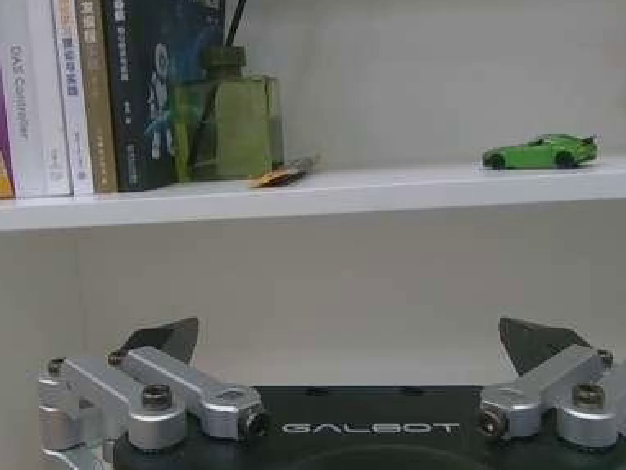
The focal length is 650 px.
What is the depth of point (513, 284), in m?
0.68
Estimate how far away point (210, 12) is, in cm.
64.6
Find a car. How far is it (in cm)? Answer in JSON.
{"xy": [541, 153], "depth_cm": 46.9}
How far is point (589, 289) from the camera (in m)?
0.67
